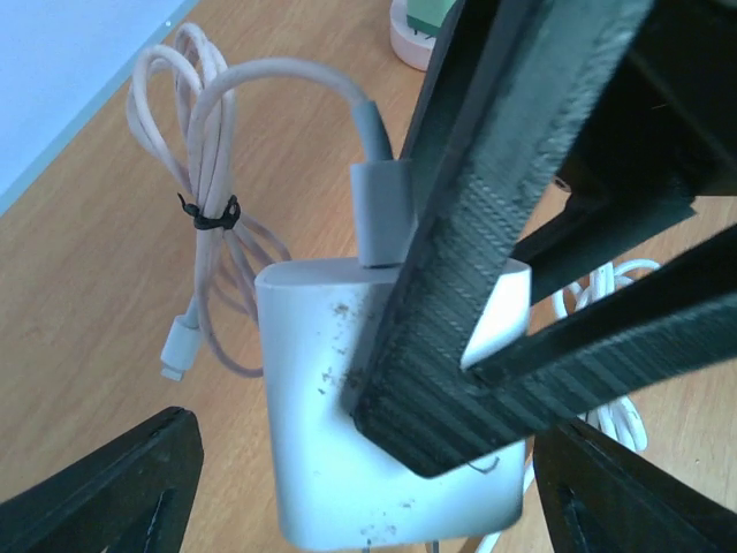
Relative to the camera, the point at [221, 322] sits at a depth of 35.3 cm.
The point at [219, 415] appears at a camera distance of 32.7 cm.
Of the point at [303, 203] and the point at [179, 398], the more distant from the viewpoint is the point at [303, 203].
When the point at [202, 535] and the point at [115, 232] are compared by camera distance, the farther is the point at [115, 232].
